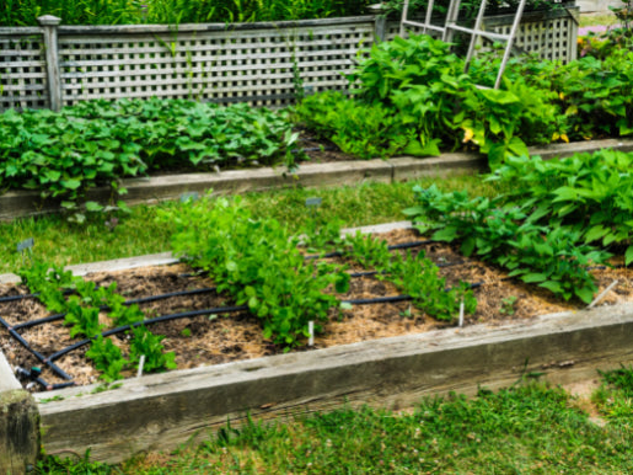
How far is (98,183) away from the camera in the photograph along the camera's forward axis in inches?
213

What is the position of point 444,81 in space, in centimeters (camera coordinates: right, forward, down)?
(99, 635, -120)

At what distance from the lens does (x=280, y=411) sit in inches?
123

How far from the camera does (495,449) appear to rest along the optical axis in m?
3.07

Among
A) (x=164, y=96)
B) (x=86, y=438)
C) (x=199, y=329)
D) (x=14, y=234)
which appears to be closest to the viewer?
(x=86, y=438)

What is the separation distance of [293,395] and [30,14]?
515cm

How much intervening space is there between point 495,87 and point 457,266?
253 cm

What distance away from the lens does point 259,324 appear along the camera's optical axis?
3.61m

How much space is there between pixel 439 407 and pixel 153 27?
4.87 meters

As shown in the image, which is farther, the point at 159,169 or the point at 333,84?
the point at 333,84

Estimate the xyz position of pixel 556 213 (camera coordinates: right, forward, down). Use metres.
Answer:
(1.35, 4.62, -0.14)

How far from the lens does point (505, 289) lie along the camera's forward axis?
3.98 m

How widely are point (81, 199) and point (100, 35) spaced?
7.22 ft

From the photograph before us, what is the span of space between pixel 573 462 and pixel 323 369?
98 cm

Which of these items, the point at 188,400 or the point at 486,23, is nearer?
the point at 188,400

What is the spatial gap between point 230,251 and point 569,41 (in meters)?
6.18

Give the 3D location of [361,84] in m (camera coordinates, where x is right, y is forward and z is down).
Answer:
(0.38, 6.83, -1.27)

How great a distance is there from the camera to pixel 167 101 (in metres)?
6.58

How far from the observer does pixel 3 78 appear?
22.2 ft

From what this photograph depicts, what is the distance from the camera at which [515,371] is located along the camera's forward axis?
3.46m

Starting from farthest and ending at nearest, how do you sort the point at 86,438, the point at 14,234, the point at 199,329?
the point at 14,234
the point at 199,329
the point at 86,438

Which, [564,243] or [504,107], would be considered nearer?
[564,243]

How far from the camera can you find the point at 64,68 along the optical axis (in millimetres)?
6988
